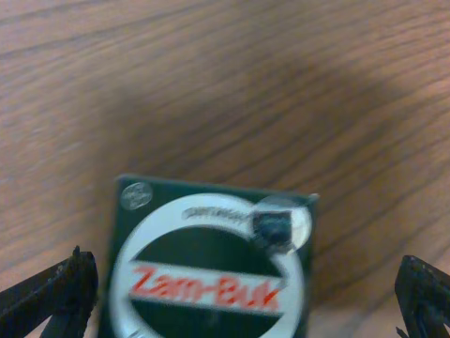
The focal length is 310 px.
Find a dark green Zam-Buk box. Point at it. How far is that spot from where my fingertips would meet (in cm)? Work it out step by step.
Where the fingertips would meet: pixel (245, 279), depth ≈ 9.5 cm
Dark green Zam-Buk box: pixel (209, 273), depth ≈ 8.9 cm
Ahead = object depth - fingertip depth = 8.9 - 9.5 = -0.6 cm
Right of the fingertips ≈ -1.0 cm
Down from the fingertips ≈ -0.4 cm
Total distance = sqrt(ahead^2 + right^2 + down^2) = sqrt((-0.6)^2 + (-1.0)^2 + (-0.4)^2) = 1.2 cm
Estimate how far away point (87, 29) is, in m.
0.133
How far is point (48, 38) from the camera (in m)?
0.132
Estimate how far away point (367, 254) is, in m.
0.116
